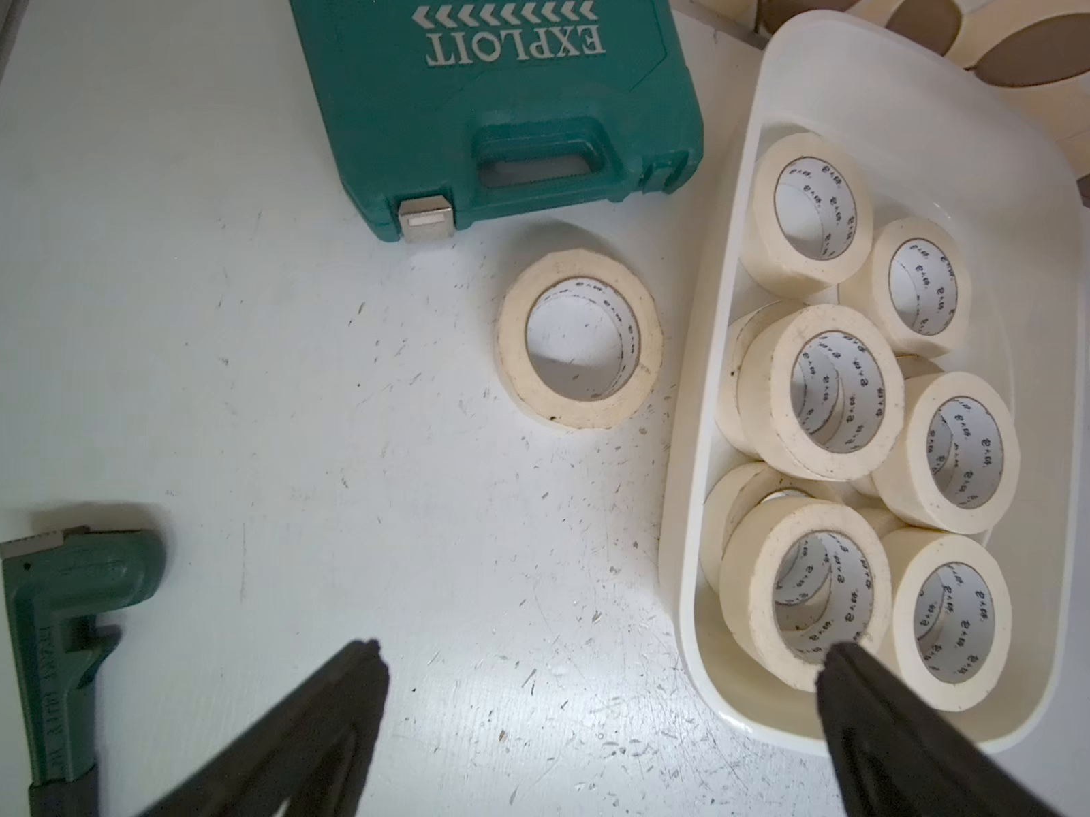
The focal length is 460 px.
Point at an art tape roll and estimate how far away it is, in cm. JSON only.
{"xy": [804, 574], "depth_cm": 35.8}
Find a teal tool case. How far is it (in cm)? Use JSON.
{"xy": [508, 109], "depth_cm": 28.5}
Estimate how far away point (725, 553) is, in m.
0.32
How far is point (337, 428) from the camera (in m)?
0.29
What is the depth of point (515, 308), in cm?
29.4
